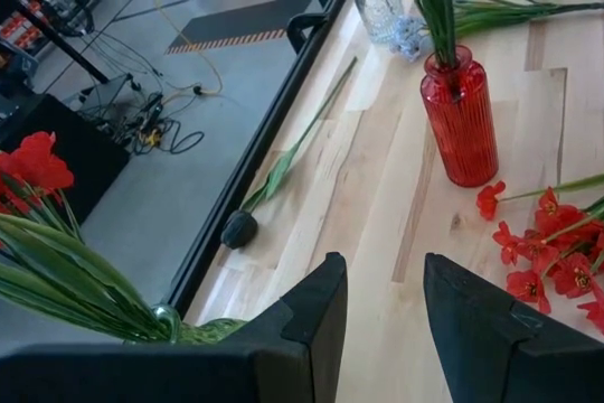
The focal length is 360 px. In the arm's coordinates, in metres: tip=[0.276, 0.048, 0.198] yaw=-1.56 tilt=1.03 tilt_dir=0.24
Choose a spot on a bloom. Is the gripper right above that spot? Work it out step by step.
Bloom: at (525, 287)
Going straight down, the gripper lands at: (469, 388)
Offset right in the picture ≈ 0.053 m
Offset up in the picture ≈ 0.052 m
Picture right, in the arm's axes = (cos(yaw), sin(yaw)) = (cos(-1.56), sin(-1.56)) = (0.011, -1.000)
Picture up, in the arm's axes = (-sin(yaw), cos(yaw)) = (1.000, 0.011)
Move = offset right * picture right + offset up * picture up = 0.053 * (0.011, -1.000) + 0.052 * (1.000, 0.011) = (0.053, -0.052) m
Target = tip + move = (0.276, 0.048) + (0.053, -0.052) = (0.329, -0.004) m
Length of the move = sqrt(0.053^2 + (-0.052)^2) = 0.074 m
Lined up (within 0.02 m)? 0.074 >= 0.02, so no
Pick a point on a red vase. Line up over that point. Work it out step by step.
Red vase: at (453, 88)
Going straight down, the gripper lands at: (469, 388)
Offset right in the picture ≈ 0.037 m (as if seen from straight overhead; perspective puts the point's pixel left of the landing spot)
Offset up in the picture ≈ 0.178 m
Picture right, in the arm's axes = (cos(yaw), sin(yaw)) = (cos(-1.56), sin(-1.56)) = (0.011, -1.000)
Picture up, in the arm's axes = (-sin(yaw), cos(yaw)) = (1.000, 0.011)
Move = offset right * picture right + offset up * picture up = 0.037 * (0.011, -1.000) + 0.178 * (1.000, 0.011) = (0.178, -0.035) m
Target = tip + move = (0.276, 0.048) + (0.178, -0.035) = (0.454, 0.013) m
Length of the move = sqrt(0.178^2 + (-0.035)^2) = 0.181 m
Lined up before the move (within 0.02 m)? 0.181 >= 0.02, so no
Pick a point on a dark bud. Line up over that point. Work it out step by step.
Dark bud: at (242, 224)
Going straight down, the gripper lands at: (469, 388)
Offset right in the picture ≈ -0.215 m
Offset up in the picture ≈ 0.179 m
Picture right, in the arm's axes = (cos(yaw), sin(yaw)) = (cos(-1.56), sin(-1.56)) = (0.011, -1.000)
Picture up, in the arm's axes = (-sin(yaw), cos(yaw)) = (1.000, 0.011)
Move = offset right * picture right + offset up * picture up = -0.215 * (0.011, -1.000) + 0.179 * (1.000, 0.011) = (0.177, 0.217) m
Target = tip + move = (0.276, 0.048) + (0.177, 0.217) = (0.453, 0.265) m
Length of the move = sqrt(0.177^2 + 0.217^2) = 0.280 m
Lined up before the move (within 0.02 m)? 0.280 >= 0.02, so no
